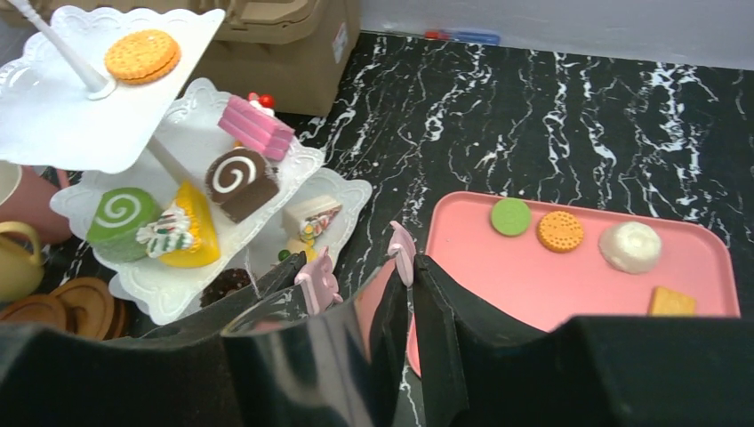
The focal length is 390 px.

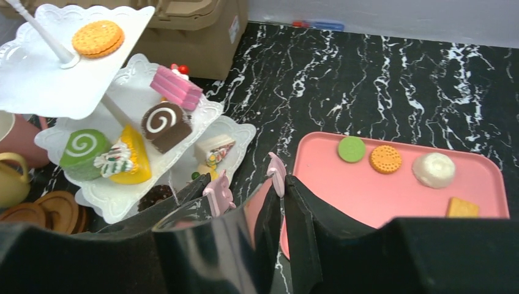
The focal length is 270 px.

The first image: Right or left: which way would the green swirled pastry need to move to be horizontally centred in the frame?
Right.
